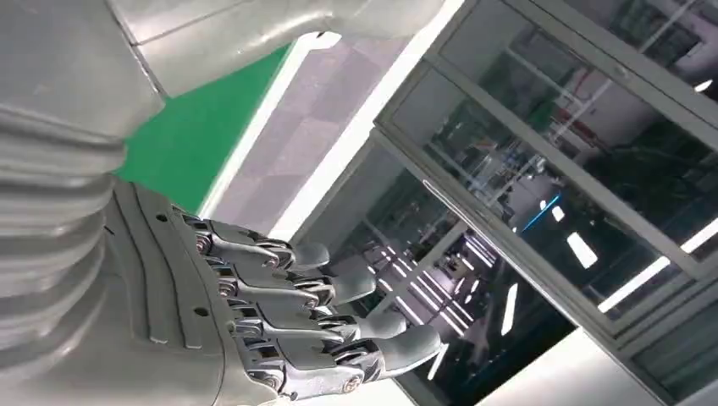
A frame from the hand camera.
Query: What distance separates the spot at pixel (527, 262) from the camera, in metres?
Result: 2.82 m, roughly.
Query: What distance separates the spot at pixel (594, 271) from the camera, in metres?
Result: 2.66 m, roughly.
Query: What distance separates the spot at pixel (590, 232) from the camera, in metres?
Result: 2.65 m, roughly.
Query: What distance separates the spot at pixel (339, 195) from the camera, in metres?
Result: 3.44 m, roughly.
